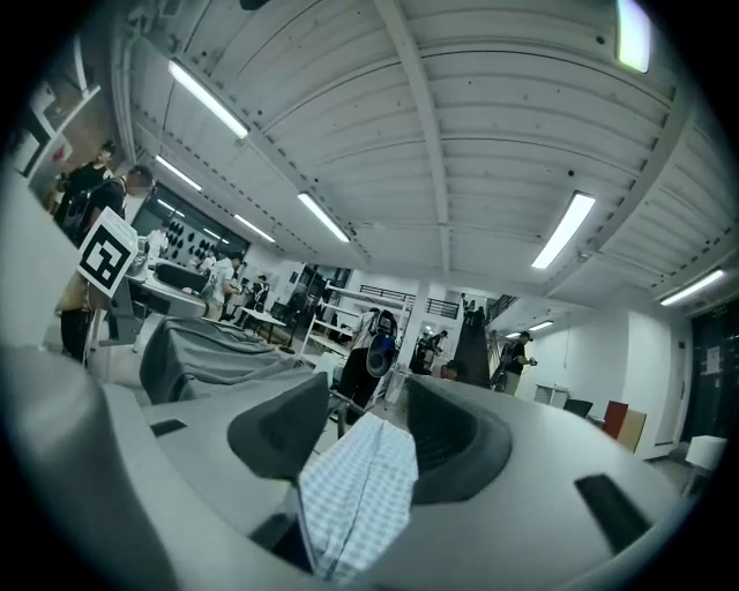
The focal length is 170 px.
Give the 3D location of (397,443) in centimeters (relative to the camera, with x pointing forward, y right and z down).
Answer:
(40.3, 8.0, 44.0)

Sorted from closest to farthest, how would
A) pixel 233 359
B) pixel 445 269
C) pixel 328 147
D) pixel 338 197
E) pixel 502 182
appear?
1. pixel 233 359
2. pixel 502 182
3. pixel 328 147
4. pixel 338 197
5. pixel 445 269

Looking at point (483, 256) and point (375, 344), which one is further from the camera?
point (483, 256)

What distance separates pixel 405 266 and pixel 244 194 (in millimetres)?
3957

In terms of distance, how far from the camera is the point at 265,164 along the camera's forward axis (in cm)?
206.4

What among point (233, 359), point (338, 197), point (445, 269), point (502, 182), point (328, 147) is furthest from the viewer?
point (445, 269)

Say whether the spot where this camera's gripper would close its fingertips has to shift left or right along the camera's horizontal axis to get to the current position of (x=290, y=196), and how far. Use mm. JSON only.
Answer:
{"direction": "left", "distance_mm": 1416}

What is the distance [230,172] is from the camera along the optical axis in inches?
91.53

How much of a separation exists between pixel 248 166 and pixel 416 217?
9.332 ft

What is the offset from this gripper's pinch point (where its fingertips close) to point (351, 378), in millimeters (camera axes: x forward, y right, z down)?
(1739, -199, 932)

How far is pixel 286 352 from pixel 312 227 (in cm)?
303.5

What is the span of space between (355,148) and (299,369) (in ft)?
6.901

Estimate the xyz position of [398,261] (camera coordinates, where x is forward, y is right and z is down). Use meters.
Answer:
(3.963, 0.674, -0.692)

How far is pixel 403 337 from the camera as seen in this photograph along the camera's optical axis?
338.2cm

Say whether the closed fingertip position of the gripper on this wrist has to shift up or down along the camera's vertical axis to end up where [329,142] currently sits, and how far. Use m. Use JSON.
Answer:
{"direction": "up", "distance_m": 1.714}

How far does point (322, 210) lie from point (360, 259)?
186.8 centimetres

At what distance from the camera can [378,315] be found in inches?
78.47

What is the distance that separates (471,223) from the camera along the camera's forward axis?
80.79 inches

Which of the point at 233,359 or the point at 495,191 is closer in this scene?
the point at 233,359

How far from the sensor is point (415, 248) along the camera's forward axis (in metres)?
3.219

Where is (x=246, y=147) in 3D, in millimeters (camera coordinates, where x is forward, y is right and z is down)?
(1748, -1771, -2073)

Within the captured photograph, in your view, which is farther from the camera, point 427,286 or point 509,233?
point 427,286

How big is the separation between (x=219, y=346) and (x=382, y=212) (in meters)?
2.576

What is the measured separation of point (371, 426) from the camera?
0.451 m

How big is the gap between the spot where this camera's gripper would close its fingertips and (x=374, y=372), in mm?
1841

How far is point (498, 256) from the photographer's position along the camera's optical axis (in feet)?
8.053

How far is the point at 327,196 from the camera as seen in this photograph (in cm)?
252.2
